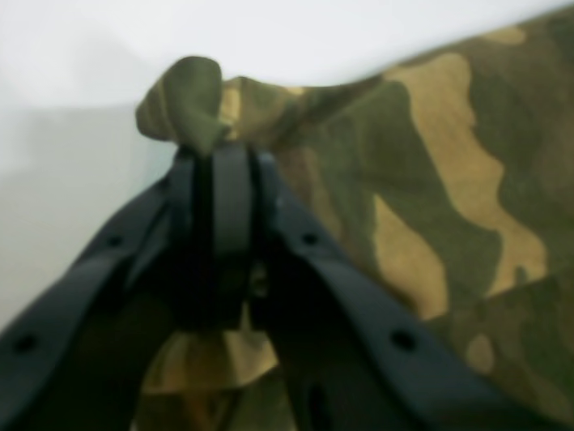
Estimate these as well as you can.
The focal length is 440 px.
How far away does the spot at pixel (57,103) sit from the point where this was shot? (in millimeters) Answer in a sentence.
The depth is 151 millimetres.
I'd like to know how much farther the spot at pixel (198,8) is than the spot at pixel (306,227) from where the camera is. (in millimeters) Tell me briefly.
Just about 55 millimetres.
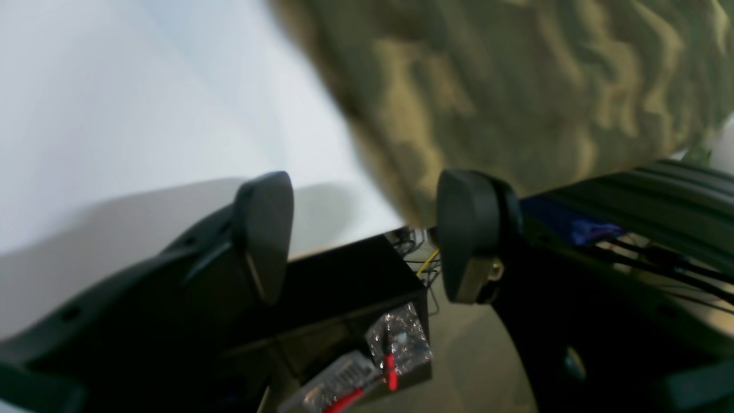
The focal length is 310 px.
How far away does the spot at pixel (89,18) sit from the point where this was shot? (in millimeters) Answer in a sentence.
The depth is 89 millimetres.
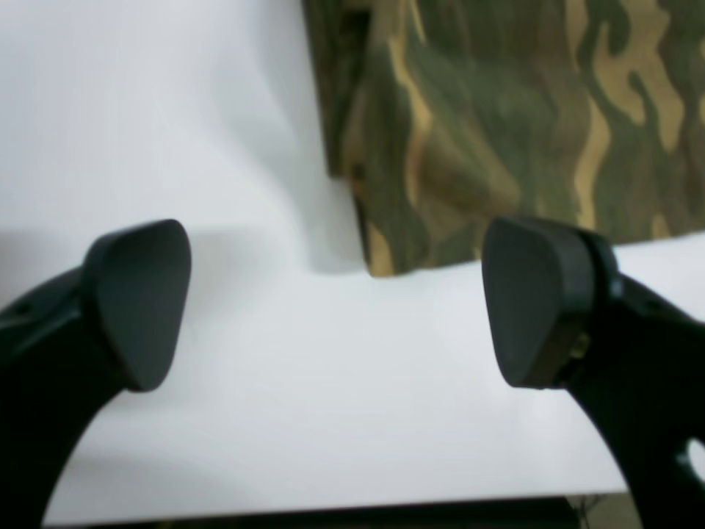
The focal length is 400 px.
How far away does the spot at pixel (105,506) sit from the point where this was shot? (in millimeters) Answer in a sentence.
The depth is 226 millimetres.
